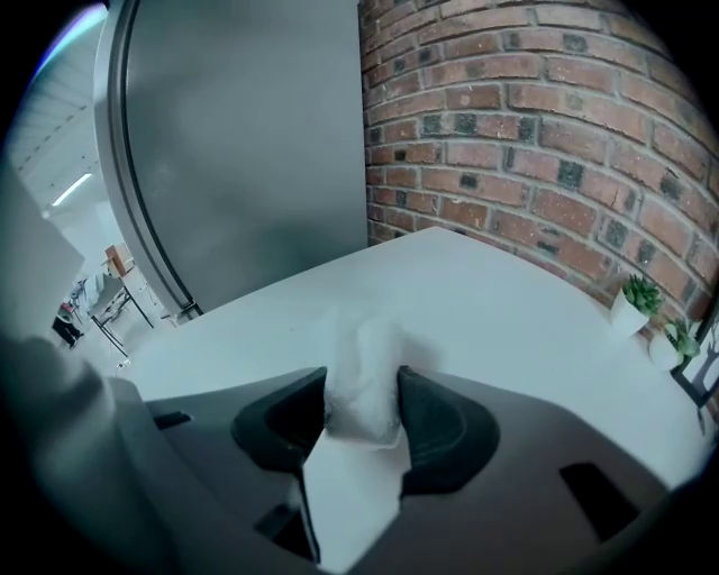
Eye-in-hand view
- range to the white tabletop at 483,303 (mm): 176
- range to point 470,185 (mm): 278
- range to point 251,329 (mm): 161
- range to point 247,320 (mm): 171
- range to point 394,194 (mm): 441
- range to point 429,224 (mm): 397
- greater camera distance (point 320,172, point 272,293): point 320,172
